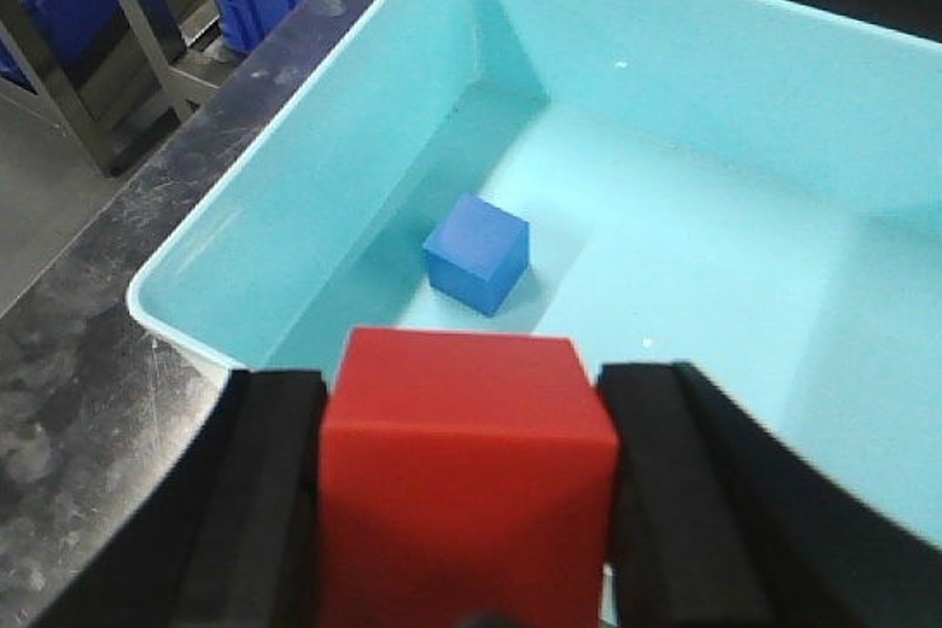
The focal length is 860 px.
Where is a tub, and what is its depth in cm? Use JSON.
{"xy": [305, 151], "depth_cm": 35.3}
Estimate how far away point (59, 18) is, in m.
1.338
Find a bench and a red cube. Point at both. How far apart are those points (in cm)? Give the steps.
Bench: pixel (63, 462), depth ≈ 36.0 cm
Red cube: pixel (467, 436), depth ≈ 9.5 cm
Difference across the image ≈ 18.6 cm
Depth difference = 36.0 − 9.5 = 26.5 cm
Straight-line distance = √(difference across the image² + depth difference²) = √(18.6² + 26.5²) = 32.4 cm
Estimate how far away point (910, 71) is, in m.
0.342
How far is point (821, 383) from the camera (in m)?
0.356
